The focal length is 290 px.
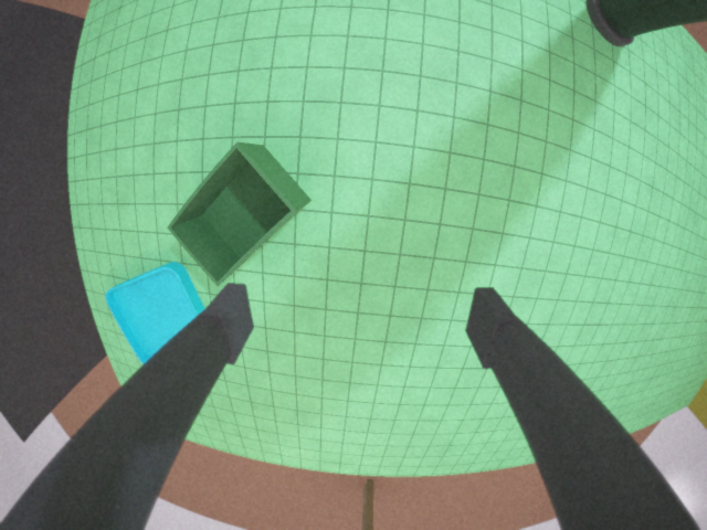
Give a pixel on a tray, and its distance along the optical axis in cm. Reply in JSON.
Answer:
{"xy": [154, 307], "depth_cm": 36.7}

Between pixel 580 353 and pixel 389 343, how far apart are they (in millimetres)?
344

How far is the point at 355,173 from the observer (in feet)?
0.966

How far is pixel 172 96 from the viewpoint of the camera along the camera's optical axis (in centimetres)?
26.4

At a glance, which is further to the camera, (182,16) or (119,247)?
(119,247)

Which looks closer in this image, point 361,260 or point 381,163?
point 381,163

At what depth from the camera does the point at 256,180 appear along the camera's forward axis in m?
0.298

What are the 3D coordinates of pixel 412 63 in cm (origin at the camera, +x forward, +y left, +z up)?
(24.8, -6.2, 21.3)

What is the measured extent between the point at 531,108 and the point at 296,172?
28.3 centimetres

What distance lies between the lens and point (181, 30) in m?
0.231

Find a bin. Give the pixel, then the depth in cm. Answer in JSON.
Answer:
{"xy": [236, 210], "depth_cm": 31.1}

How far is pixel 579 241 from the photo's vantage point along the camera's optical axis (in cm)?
30.3

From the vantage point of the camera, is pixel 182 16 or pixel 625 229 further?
pixel 625 229

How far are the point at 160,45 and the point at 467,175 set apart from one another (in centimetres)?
42.4

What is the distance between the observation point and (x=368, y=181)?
0.297 m

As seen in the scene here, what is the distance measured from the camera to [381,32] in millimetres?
236

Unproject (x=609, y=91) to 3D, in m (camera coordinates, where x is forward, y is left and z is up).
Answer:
(0.226, -0.345, 0.235)

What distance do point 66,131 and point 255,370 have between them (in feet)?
2.653

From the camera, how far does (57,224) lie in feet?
1.552
